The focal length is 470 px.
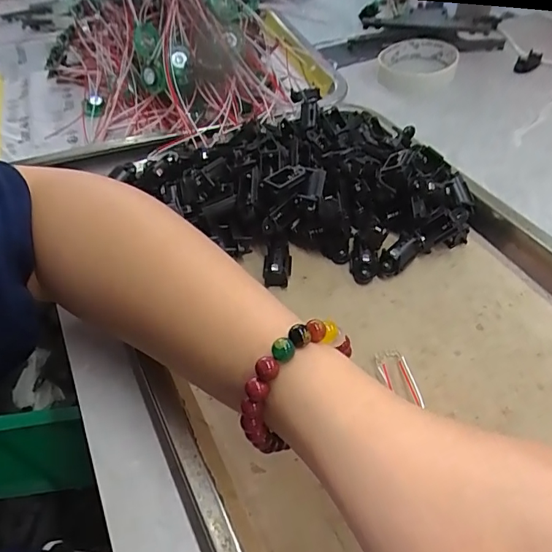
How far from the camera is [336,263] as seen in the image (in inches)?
12.49

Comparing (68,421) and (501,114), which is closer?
(501,114)

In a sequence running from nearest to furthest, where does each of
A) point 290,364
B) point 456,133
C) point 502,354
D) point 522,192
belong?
point 290,364 < point 502,354 < point 522,192 < point 456,133

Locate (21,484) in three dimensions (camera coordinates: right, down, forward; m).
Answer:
(-0.351, 0.287, 0.650)

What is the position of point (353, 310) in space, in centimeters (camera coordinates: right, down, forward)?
(4.8, 2.2, 29.5)

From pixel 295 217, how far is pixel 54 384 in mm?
613

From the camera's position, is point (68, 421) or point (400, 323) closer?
point (400, 323)

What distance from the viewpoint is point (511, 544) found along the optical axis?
0.113 metres

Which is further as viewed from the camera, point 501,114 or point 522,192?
point 501,114

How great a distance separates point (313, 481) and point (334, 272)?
13.6cm

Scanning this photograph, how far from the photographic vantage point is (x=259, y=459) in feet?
0.764

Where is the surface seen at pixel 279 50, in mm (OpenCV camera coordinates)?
(4, -210, 441)

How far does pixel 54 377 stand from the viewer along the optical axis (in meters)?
0.765

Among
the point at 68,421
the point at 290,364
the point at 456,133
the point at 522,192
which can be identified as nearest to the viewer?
the point at 290,364

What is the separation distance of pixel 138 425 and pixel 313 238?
15.7 cm

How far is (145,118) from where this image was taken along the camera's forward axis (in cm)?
42.9

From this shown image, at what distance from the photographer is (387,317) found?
289 millimetres

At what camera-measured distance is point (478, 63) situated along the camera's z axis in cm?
49.8

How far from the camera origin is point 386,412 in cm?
14.4

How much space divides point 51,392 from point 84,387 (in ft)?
1.838

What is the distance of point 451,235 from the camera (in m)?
0.310

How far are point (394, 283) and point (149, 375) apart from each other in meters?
0.160

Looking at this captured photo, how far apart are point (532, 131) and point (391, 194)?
7.61 inches
